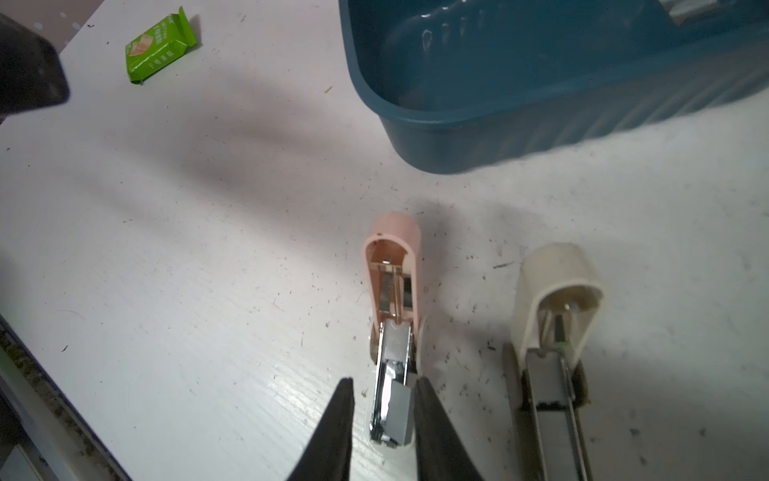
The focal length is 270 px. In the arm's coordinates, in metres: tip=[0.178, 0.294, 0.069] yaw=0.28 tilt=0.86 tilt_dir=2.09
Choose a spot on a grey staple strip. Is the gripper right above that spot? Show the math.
Grey staple strip: pixel (400, 413)
Where the gripper would land: (403, 377)
Gap right in the picture ≈ -0.002 m
Gap up in the picture ≈ -0.014 m
Picture right, in the arm's axes = (cos(yaw), sin(yaw)) = (cos(0.28), sin(0.28)) = (0.961, 0.276)
Picture up, in the arm's axes = (-sin(yaw), cos(yaw)) = (-0.276, 0.961)
Move = gap right * picture right + gap up * picture up = -0.002 * (0.961, 0.276) + (-0.014) * (-0.276, 0.961) = (0.002, -0.014) m
Goal = tip + move = (0.178, 0.294) + (0.002, -0.014) = (0.180, 0.280) m
Length of the move = sqrt(0.002^2 + (-0.014)^2) = 0.014 m
Lined up (within 0.02 m)? 0.014 < 0.02, so yes
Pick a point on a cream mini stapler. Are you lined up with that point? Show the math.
Cream mini stapler: pixel (554, 283)
Where the gripper would land: (403, 377)
Gap right in the picture ≈ 0.058 m
Gap up in the picture ≈ 0.030 m
Picture right, in the arm's axes = (cos(yaw), sin(yaw)) = (cos(0.28), sin(0.28)) = (0.961, 0.276)
Picture up, in the arm's axes = (-sin(yaw), cos(yaw)) = (-0.276, 0.961)
Move = gap right * picture right + gap up * picture up = 0.058 * (0.961, 0.276) + 0.030 * (-0.276, 0.961) = (0.047, 0.045) m
Goal = tip + move = (0.178, 0.294) + (0.047, 0.045) = (0.225, 0.339) m
Length of the move = sqrt(0.047^2 + 0.045^2) = 0.065 m
Lined up (within 0.02 m)? 0.065 >= 0.02, so no
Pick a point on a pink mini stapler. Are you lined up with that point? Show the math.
Pink mini stapler: pixel (393, 266)
Where the gripper would land: (403, 377)
Gap right in the picture ≈ 0.004 m
Gap up in the picture ≈ 0.044 m
Picture right, in the arm's axes = (cos(yaw), sin(yaw)) = (cos(0.28), sin(0.28)) = (0.961, 0.276)
Picture up, in the arm's axes = (-sin(yaw), cos(yaw)) = (-0.276, 0.961)
Move = gap right * picture right + gap up * picture up = 0.004 * (0.961, 0.276) + 0.044 * (-0.276, 0.961) = (-0.008, 0.043) m
Goal = tip + move = (0.178, 0.294) + (-0.008, 0.043) = (0.170, 0.337) m
Length of the move = sqrt((-0.008)^2 + 0.043^2) = 0.044 m
Lined up (within 0.02 m)? 0.044 >= 0.02, so no
